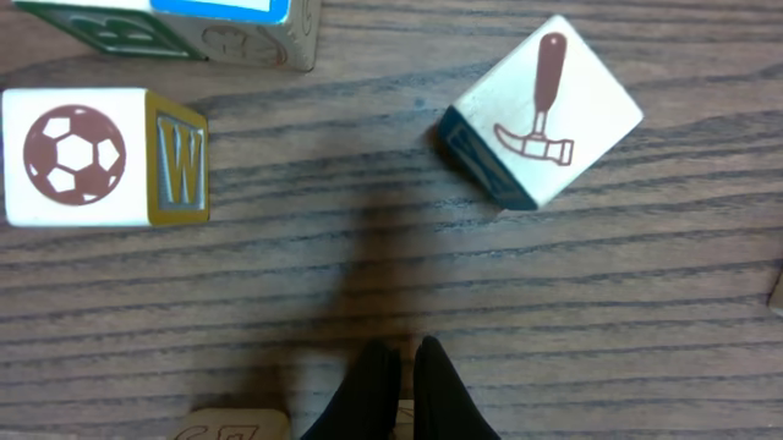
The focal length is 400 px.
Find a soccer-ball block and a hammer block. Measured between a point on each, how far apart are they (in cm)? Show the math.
Soccer-ball block: pixel (104, 154), depth ≈ 8.4 cm
Hammer block: pixel (547, 110), depth ≈ 8.4 cm
Gap in the image plane ≈ 9.4 cm
Depth gap = 8.4 - 8.4 = 0.0 cm
Straight-line distance = √(gap in the image plane² + depth gap²) = √(9.4² + 0.0²) = 9.4 cm
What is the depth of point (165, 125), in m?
0.092
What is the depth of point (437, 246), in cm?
11.4
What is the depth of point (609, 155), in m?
0.114
